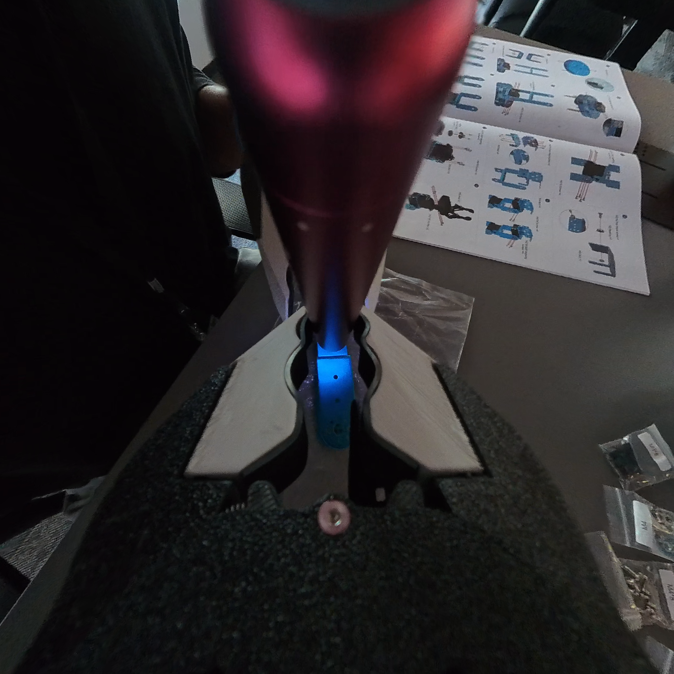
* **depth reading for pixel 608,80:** 412 mm
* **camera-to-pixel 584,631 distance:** 39 mm
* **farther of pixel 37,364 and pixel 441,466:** Pixel 37,364
